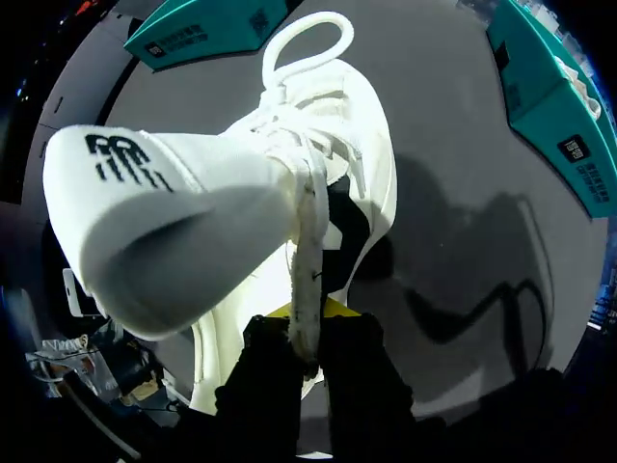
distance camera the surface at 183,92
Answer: The surface at 183,92 sits about 10.3 inches away.
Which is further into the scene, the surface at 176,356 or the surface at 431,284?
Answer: The surface at 176,356 is deeper.
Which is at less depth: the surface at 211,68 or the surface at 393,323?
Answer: It looks like the surface at 393,323 is nearer.
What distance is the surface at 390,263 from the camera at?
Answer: That's 7.5 inches.
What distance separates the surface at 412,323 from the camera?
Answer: It's roughly 7.2 inches from the lens.
